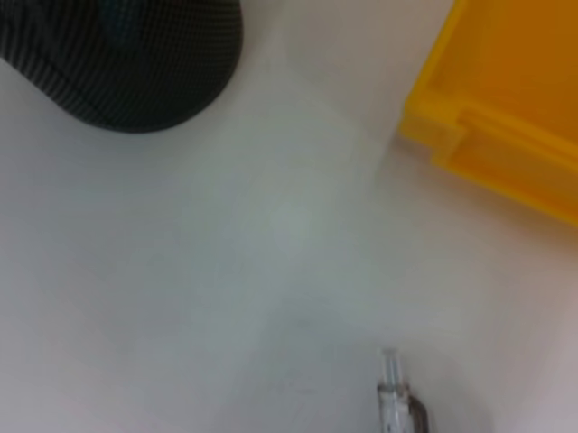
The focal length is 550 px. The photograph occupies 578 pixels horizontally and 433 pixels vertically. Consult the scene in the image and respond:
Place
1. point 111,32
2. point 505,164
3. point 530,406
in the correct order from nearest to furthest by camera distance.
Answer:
point 111,32, point 505,164, point 530,406

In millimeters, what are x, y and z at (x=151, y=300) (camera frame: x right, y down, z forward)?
(-50, 29, 192)

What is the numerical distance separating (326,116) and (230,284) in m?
0.071

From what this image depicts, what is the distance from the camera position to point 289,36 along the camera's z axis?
0.207 meters

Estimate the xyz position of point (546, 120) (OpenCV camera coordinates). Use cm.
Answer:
(9.1, -3.5, 20.0)

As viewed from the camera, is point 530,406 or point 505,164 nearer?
point 505,164

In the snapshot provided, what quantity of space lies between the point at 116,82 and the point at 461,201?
0.123 meters

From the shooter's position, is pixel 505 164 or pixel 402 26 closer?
pixel 505 164

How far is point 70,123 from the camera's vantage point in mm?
201

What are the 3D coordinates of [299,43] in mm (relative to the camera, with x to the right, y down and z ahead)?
(2, -66, 206)

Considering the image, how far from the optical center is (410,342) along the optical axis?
0.191 metres

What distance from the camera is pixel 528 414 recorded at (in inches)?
7.38

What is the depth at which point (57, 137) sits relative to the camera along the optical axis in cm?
20.0

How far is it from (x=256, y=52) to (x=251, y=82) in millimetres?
12

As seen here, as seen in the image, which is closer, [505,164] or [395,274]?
[505,164]

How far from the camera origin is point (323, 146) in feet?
0.659

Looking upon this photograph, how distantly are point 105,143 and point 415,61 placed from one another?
0.389 feet

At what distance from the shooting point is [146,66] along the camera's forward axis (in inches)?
6.09

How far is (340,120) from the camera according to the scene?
202mm

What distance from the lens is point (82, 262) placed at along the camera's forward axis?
0.636 feet

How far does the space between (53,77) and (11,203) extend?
64 mm

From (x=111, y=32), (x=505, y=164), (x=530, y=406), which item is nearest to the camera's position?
(x=111, y=32)

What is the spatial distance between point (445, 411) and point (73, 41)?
0.160 m
